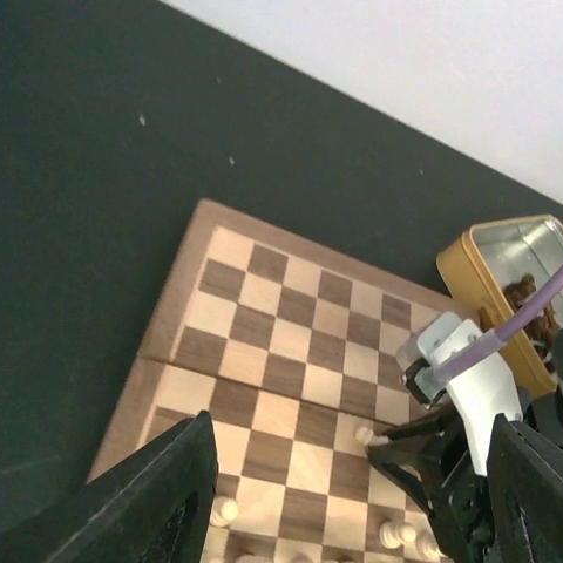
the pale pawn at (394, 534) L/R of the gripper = right
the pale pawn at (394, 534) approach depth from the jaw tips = 127mm
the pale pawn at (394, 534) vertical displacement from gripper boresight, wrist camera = 204mm down
